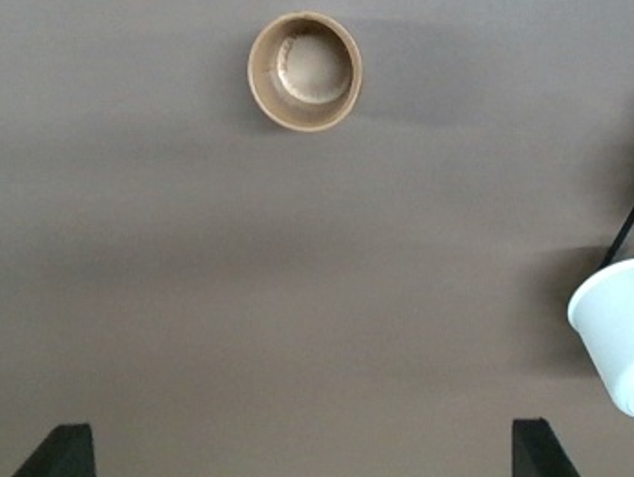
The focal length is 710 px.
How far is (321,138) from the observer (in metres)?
0.613

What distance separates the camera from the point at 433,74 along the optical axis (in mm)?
589

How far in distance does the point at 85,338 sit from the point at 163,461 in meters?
0.147

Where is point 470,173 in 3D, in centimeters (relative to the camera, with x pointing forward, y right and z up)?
(61.3, 13.4, 5.7)

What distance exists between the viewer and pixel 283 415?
701mm

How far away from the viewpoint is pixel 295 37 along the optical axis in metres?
0.560

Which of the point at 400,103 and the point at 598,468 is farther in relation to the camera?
the point at 598,468

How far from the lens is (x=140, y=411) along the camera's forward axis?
711 millimetres

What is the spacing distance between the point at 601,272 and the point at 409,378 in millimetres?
220

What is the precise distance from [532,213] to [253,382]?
0.304 m

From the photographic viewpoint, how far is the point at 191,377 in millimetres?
695

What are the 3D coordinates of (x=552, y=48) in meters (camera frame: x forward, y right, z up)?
(0.575, 0.198, 0.159)

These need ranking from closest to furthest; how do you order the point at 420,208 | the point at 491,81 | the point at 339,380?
the point at 491,81 < the point at 420,208 < the point at 339,380

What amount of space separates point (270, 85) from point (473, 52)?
0.587 ft

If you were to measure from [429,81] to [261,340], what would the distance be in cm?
28.4

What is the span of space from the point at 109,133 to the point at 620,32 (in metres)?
0.447

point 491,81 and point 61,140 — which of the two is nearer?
point 491,81

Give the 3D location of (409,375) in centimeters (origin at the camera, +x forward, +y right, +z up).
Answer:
(67.9, 8.8, -12.7)

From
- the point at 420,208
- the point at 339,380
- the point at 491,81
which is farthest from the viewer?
the point at 339,380

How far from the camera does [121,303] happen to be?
676 mm

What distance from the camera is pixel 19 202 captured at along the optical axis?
2.138 feet

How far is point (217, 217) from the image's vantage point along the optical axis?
643 millimetres
